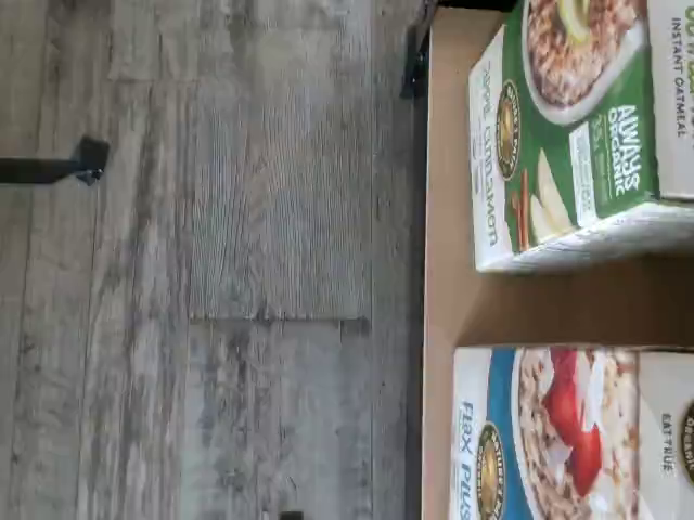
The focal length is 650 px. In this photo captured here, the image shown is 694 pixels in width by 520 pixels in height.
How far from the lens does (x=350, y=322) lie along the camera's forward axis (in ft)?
1.574

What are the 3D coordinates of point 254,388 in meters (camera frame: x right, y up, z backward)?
(-0.073, -0.084, -0.471)

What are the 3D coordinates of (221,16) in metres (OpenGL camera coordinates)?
(-0.104, 0.197, -0.510)

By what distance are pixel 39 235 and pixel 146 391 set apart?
0.458 ft

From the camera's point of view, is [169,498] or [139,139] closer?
[169,498]

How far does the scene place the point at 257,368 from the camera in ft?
1.552

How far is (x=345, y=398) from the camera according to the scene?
1.550 ft

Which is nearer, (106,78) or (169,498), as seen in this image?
(169,498)

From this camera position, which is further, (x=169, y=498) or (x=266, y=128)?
(x=266, y=128)

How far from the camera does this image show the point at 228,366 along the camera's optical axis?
0.473 meters

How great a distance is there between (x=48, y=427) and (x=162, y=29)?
0.306 meters

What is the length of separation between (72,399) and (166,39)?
0.277 meters

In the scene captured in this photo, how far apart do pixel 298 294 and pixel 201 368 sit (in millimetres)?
88

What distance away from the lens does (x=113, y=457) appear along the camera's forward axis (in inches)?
18.23

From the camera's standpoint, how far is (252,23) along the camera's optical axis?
51.0cm

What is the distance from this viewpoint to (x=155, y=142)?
1.619ft

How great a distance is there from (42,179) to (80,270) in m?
0.074

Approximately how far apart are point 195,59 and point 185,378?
0.242 metres

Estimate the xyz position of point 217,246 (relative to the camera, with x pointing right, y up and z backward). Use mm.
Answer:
(-103, 19, -484)

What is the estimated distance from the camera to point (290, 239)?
0.487 meters

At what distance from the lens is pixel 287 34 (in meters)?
0.509
